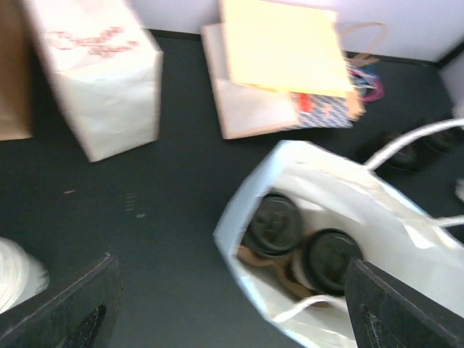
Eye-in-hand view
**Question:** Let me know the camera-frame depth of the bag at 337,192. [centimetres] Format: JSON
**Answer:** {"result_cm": 34.5}

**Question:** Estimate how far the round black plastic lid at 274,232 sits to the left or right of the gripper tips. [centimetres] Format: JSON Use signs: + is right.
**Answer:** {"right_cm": 5.0}

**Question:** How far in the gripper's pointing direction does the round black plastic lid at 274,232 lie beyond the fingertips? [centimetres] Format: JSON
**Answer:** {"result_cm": 23.0}

